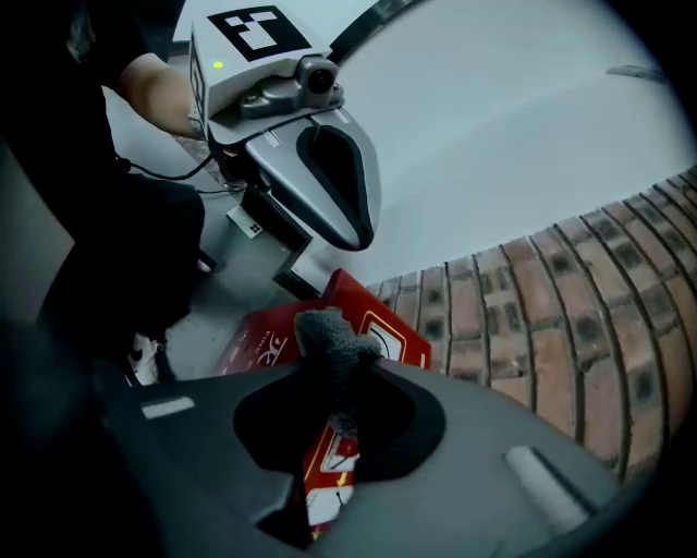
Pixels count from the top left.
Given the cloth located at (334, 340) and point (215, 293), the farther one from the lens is point (215, 293).
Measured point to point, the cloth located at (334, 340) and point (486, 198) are 13.9in apart.
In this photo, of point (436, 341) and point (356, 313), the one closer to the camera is point (356, 313).
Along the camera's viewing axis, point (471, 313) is 9.2in out.
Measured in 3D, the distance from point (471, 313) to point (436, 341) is 3.0in.
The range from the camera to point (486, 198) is 9.3in.
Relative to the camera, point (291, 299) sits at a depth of 28.0in.
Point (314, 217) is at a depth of 3.9in.
